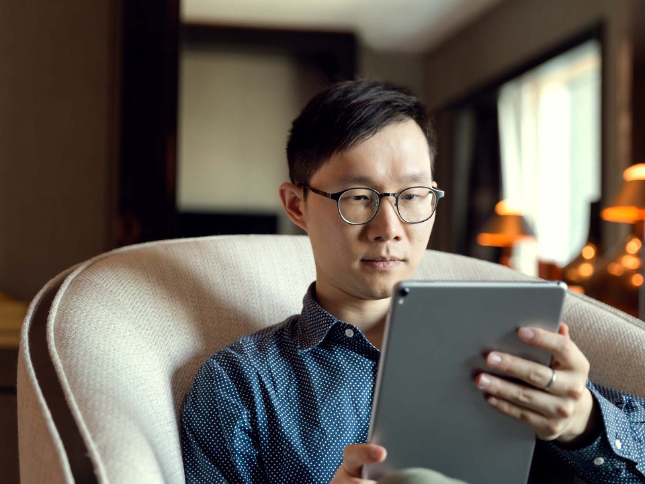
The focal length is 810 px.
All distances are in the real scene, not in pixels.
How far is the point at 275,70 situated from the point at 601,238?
3.07m

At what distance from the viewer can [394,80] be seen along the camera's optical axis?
725 cm

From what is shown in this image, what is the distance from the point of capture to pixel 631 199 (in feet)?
9.48

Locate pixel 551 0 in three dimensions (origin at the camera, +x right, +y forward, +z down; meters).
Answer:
(1.51, 5.29, -1.59)

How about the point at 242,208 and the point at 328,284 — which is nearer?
the point at 328,284

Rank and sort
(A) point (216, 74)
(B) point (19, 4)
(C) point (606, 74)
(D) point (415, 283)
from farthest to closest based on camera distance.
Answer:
(A) point (216, 74), (C) point (606, 74), (B) point (19, 4), (D) point (415, 283)

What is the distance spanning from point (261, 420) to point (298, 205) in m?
0.32

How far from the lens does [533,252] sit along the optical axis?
6.33 m

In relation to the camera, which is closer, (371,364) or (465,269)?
(371,364)

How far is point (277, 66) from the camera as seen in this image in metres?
6.49

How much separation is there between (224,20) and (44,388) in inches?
220

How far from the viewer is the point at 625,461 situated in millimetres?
968

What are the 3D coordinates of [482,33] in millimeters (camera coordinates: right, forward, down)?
(1276, 6455, -1668)

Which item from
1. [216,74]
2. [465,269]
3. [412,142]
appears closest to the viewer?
[412,142]

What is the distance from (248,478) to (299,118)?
0.51 metres

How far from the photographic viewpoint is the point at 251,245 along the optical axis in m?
1.36

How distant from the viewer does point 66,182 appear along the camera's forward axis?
2115mm

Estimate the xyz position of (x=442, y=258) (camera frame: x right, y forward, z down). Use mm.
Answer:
(213, 1439, 29)

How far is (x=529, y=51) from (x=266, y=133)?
2.10m

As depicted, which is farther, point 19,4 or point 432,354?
point 19,4

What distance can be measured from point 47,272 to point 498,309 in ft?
5.13

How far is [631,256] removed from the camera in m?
3.02

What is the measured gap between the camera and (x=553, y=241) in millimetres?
6046
